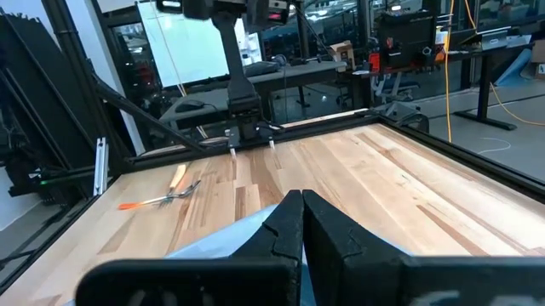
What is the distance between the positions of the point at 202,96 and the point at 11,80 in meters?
1.782

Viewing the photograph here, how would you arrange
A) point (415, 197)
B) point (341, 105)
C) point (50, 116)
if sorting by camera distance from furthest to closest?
point (341, 105), point (50, 116), point (415, 197)

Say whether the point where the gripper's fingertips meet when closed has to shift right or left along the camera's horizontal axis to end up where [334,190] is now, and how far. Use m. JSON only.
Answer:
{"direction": "right", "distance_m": 0.089}

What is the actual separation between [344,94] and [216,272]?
3.705 m

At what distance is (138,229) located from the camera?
0.470 metres

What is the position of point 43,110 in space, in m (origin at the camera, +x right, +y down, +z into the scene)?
(-1.920, -0.355, 2.248)

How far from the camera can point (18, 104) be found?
6.907 ft

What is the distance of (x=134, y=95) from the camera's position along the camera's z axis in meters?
3.515

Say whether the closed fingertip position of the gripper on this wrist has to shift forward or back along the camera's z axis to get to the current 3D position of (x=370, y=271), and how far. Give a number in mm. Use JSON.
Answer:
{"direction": "back", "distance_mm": 62}

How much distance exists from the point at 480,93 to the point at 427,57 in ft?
3.978

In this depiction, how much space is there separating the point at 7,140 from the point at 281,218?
2.919 feet

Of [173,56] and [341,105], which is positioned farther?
[341,105]

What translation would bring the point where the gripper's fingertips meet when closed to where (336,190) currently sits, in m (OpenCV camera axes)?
(0.093, 0.047, 0.374)

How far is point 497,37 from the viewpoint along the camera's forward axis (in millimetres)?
2520

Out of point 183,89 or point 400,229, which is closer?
point 400,229

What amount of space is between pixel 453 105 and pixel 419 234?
4137mm

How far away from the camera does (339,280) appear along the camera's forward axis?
6.1cm

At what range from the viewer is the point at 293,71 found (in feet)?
3.893

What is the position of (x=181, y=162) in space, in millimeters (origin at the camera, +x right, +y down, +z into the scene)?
(-261, 26, 754)

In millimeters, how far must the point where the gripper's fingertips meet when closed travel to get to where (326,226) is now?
36

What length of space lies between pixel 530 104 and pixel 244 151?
413.7 cm

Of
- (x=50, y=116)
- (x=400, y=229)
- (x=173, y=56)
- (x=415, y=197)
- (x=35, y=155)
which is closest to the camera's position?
(x=400, y=229)

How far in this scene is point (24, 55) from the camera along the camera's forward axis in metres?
2.200

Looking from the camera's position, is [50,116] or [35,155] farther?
[50,116]

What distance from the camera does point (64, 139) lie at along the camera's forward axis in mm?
2376

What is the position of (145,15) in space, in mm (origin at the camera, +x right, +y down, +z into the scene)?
(-1498, -1560, 3106)

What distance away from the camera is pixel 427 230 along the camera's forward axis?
35.3cm
